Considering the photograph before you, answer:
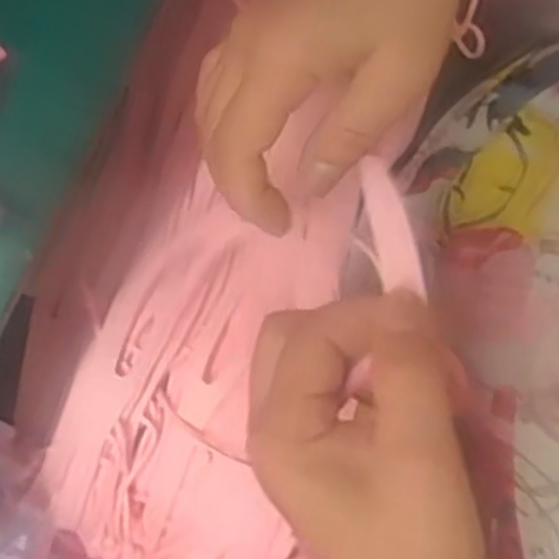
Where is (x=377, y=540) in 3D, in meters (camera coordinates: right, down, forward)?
(0.026, 0.072, 0.249)

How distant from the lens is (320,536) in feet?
0.828

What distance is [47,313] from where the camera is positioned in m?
0.452

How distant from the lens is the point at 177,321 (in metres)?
0.444

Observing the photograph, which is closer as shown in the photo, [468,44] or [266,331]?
[266,331]

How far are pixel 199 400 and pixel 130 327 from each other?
5.3 cm

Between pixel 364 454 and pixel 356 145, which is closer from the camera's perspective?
pixel 364 454

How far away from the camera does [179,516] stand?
45.9 centimetres

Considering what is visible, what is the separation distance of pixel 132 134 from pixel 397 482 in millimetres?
264

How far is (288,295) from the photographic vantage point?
0.454 metres

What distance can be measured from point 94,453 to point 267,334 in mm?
193

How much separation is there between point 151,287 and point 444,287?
154 millimetres

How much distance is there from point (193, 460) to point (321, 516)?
7.63 inches

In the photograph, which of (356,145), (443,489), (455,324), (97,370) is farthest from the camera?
(97,370)

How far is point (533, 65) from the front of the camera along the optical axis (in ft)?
1.472

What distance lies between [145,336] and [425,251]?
153mm

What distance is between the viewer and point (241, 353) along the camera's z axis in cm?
44.6

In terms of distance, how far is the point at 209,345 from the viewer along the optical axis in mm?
446

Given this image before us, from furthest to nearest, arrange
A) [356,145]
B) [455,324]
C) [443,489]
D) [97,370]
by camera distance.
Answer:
[97,370], [455,324], [356,145], [443,489]

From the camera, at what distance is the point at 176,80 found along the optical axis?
1.494 ft

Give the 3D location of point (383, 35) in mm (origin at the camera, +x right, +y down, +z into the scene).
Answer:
(34, -81, 269)

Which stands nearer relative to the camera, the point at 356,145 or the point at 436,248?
the point at 356,145

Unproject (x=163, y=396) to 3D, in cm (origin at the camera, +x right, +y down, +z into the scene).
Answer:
(-6.3, 6.1, 44.6)
